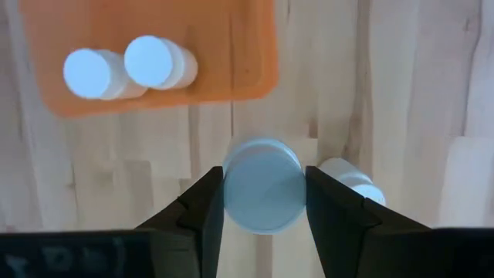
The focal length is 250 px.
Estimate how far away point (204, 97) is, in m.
0.255
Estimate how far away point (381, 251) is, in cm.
5.4
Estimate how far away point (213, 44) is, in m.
0.245
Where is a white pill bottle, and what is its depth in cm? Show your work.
Pixel: (263, 192)
Edges: (262, 137), (266, 234)
Apparent size = √((266 − 262)² + (234 − 137)²) = 97 px
Actual size ≈ 4.3 cm
Depth = focal length × actual size ÷ apparent size = 250 × 4.3 ÷ 97 = 11.1 cm
